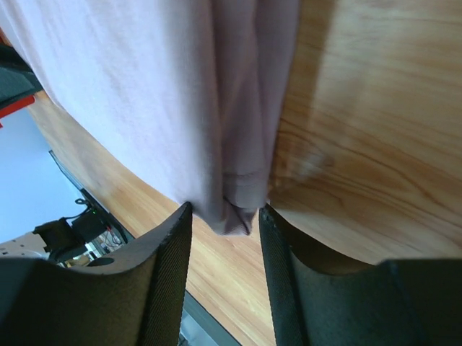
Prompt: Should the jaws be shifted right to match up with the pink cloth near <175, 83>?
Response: no

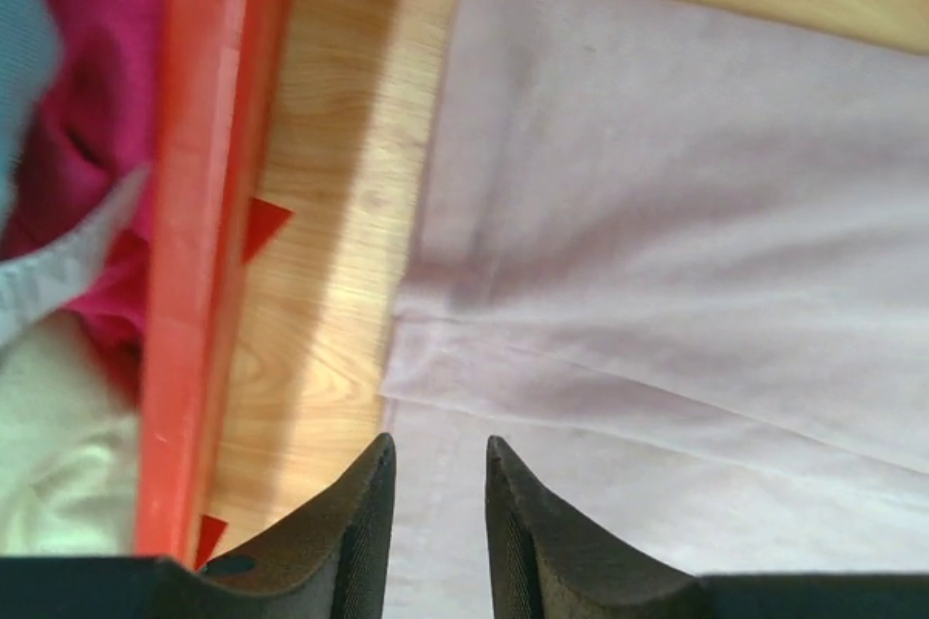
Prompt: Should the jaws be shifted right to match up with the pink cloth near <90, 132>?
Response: no

